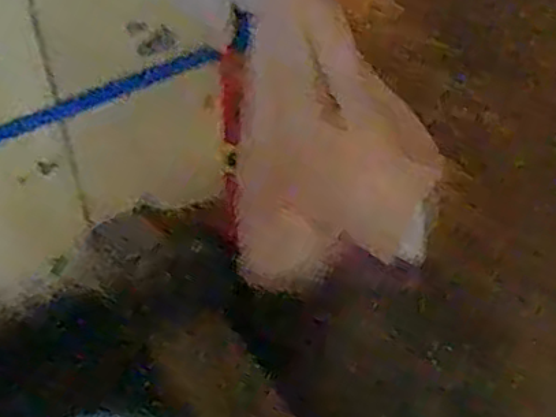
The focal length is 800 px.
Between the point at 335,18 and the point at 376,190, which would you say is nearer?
the point at 335,18

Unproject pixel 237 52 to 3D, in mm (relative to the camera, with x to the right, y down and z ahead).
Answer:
(-66, -265, 1364)

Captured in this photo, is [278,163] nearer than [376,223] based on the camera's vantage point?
Yes

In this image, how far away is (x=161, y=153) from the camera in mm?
1586

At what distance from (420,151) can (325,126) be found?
0.752ft

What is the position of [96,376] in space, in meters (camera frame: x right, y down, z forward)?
(-0.273, 0.255, 1.279)

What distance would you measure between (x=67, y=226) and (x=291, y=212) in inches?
15.71

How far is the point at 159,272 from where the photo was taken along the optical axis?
134.9 cm

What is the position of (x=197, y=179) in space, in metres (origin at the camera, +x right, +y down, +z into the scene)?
(-0.157, -0.060, 1.643)

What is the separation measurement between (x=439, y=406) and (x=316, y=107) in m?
0.57

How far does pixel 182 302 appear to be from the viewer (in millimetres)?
1312

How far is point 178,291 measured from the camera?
4.285 feet

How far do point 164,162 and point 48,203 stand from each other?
0.838ft

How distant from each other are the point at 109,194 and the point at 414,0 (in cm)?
66.7

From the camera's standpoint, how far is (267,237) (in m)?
1.48

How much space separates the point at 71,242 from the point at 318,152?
1.581ft

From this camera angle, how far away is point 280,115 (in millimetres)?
1436

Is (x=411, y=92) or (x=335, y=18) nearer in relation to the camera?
(x=335, y=18)

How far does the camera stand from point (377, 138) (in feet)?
4.96

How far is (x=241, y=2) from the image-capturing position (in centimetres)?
131.7

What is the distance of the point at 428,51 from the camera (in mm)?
1536
